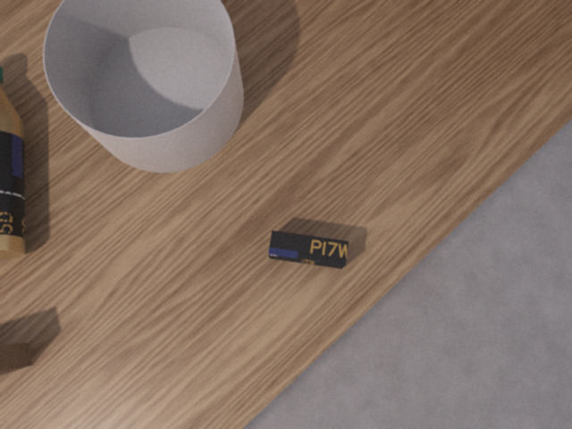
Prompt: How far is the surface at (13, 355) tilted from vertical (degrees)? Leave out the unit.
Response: 0

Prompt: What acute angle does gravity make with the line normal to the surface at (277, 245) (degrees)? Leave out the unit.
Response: 0

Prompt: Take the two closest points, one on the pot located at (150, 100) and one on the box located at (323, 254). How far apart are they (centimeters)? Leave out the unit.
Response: 11.0

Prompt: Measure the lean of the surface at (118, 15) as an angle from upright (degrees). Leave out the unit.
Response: 0

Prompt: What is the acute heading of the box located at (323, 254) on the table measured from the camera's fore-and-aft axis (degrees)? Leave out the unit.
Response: 81

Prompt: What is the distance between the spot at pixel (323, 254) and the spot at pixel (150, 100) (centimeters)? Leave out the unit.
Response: 26.0

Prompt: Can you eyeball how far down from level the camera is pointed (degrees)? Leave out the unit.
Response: 79

